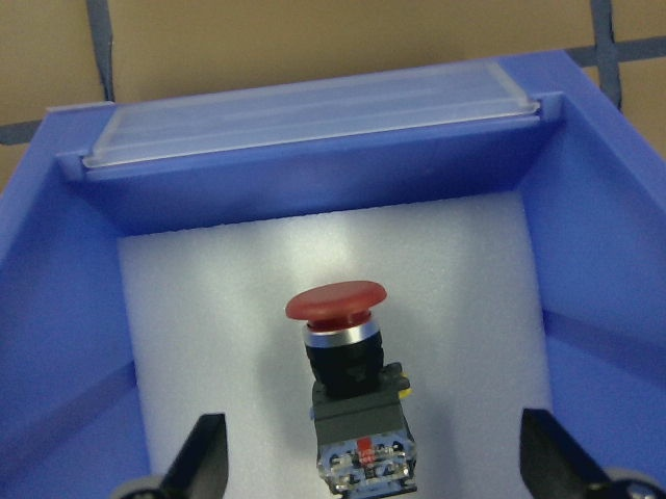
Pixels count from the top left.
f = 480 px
Operator: In the wrist-mounted camera's picture, how far above or below the tool's aim does the red button near (x=338, y=306) appear, in centimetres?
Robot: 3.5 cm up.
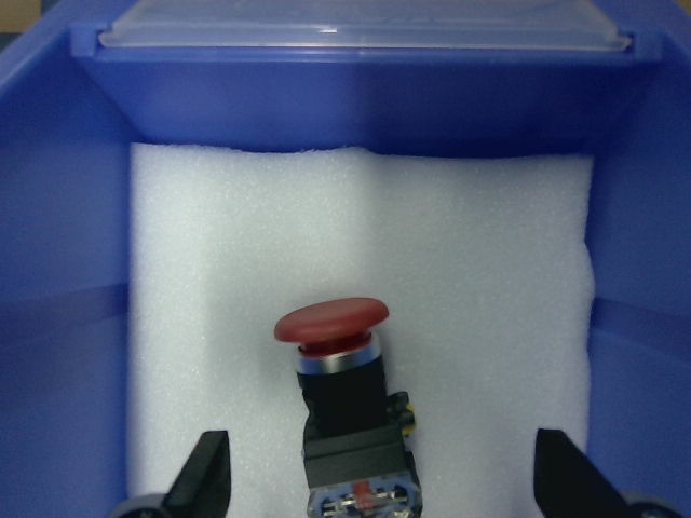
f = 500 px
Operator: In the wrist-mounted camera's picture, how far above or below the tool's aim does the red button appear, in centimetres?
Robot: 3.8 cm up.
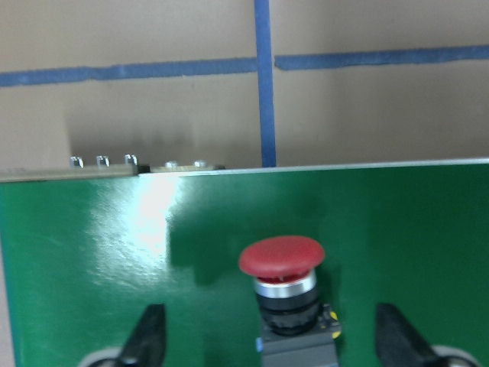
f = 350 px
Operator: In the wrist-mounted camera's picture, how far above or below the tool's aim does the red button appear, in centimetres?
Robot: 2.2 cm up.
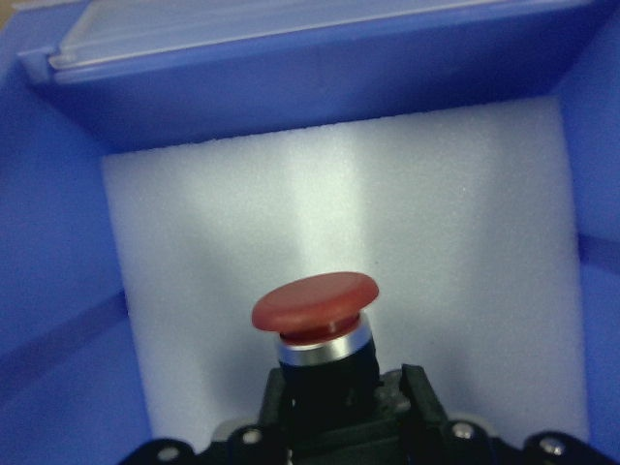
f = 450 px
Operator: In the wrist-mounted camera's picture, how far above or below the tool's aim does the red button appear, in centimetres?
Robot: 3.8 cm up.
